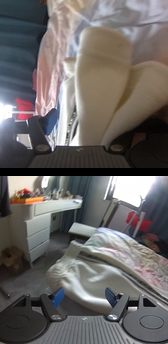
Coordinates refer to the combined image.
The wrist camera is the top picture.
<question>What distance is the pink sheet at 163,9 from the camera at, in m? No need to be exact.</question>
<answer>Maybe 0.10 meters.</answer>
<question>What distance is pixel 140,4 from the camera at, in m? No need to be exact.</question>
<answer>Maybe 0.13 meters.</answer>
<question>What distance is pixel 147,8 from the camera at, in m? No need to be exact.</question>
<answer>Maybe 0.12 meters.</answer>
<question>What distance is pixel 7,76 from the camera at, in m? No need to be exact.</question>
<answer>Maybe 1.45 meters.</answer>
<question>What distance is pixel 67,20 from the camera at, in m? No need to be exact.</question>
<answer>Maybe 0.38 meters.</answer>
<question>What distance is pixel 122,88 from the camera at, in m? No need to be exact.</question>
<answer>Maybe 0.08 meters.</answer>
